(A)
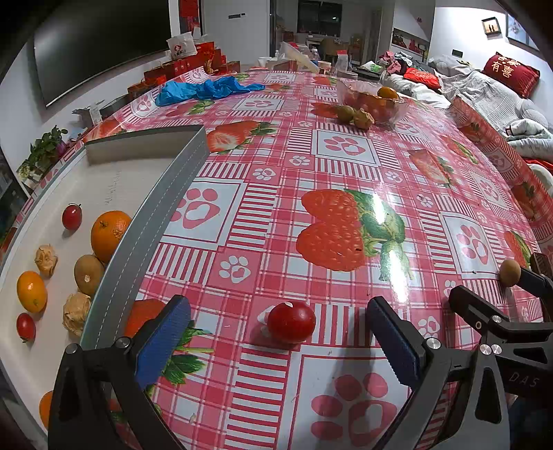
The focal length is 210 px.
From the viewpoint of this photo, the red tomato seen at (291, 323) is nine centimetres away.
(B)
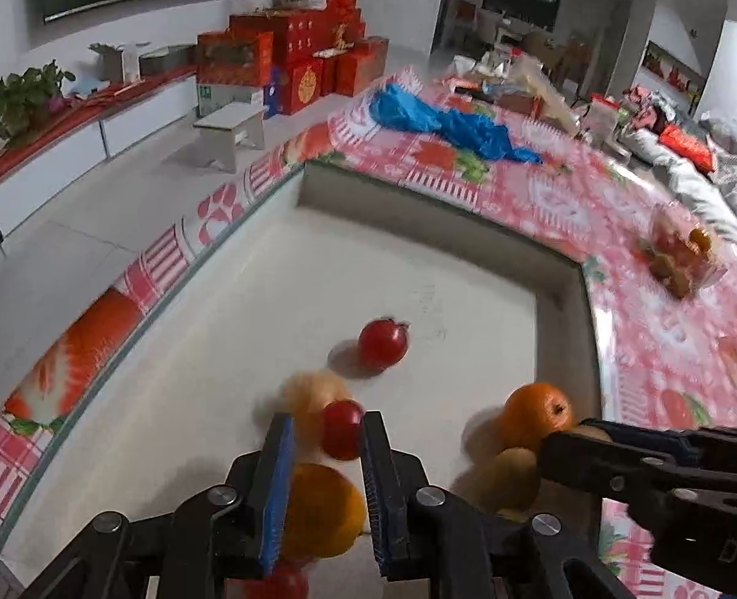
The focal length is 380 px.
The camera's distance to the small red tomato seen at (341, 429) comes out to thirteen centimetres.
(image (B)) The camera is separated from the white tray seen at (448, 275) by twenty-four centimetres.
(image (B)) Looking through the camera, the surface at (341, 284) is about twenty-two centimetres away.
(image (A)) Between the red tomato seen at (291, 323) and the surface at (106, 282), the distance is ten centimetres.
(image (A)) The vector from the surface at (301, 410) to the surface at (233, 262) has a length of ten centimetres.
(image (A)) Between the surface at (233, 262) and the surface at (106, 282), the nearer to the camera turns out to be the surface at (106, 282).
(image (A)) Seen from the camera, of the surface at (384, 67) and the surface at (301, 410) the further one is the surface at (384, 67).
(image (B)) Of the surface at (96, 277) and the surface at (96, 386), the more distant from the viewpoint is the surface at (96, 277).
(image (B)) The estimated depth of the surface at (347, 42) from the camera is two hundred twenty-six centimetres.
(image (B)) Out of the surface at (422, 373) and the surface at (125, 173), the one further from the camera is the surface at (125, 173).
